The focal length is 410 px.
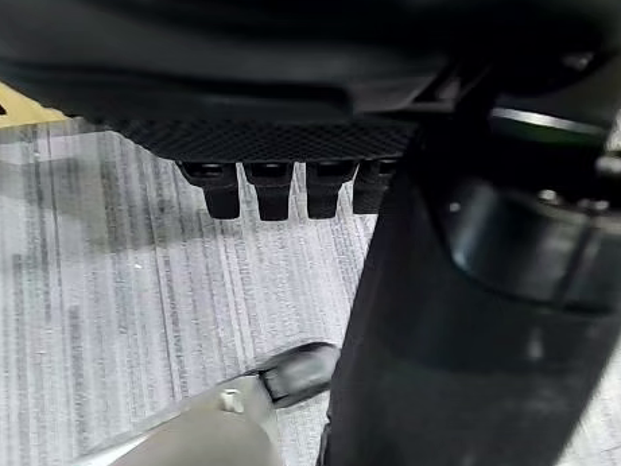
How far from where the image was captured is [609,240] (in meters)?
0.041

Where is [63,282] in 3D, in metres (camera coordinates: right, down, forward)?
(-0.360, 0.072, 0.586)

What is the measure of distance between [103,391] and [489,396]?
0.613 meters

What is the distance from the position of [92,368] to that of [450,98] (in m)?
0.624

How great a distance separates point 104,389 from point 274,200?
1.737 ft

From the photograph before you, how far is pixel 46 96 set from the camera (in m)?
0.061

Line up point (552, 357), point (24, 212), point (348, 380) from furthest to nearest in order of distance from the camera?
point (24, 212) > point (348, 380) > point (552, 357)

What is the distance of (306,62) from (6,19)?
0.035 m

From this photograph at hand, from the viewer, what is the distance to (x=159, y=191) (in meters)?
0.646

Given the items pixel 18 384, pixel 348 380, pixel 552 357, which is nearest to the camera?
pixel 552 357

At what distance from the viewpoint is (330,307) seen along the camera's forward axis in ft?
1.990

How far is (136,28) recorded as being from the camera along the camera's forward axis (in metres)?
0.049

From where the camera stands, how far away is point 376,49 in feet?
0.165

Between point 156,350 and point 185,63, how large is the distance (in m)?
0.581

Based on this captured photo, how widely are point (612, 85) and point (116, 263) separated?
64.2cm

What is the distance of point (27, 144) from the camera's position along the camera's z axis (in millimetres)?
654

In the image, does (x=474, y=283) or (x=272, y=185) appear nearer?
(x=474, y=283)

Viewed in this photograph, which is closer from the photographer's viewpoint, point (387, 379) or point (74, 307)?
point (387, 379)

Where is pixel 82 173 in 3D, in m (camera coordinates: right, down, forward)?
(-0.359, -0.094, 0.647)

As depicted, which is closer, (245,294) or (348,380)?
(348,380)

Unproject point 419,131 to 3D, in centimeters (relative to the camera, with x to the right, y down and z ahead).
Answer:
(1.6, -1.4, 6.0)

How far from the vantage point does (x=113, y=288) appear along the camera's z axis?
1.931 feet

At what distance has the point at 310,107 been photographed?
60 millimetres
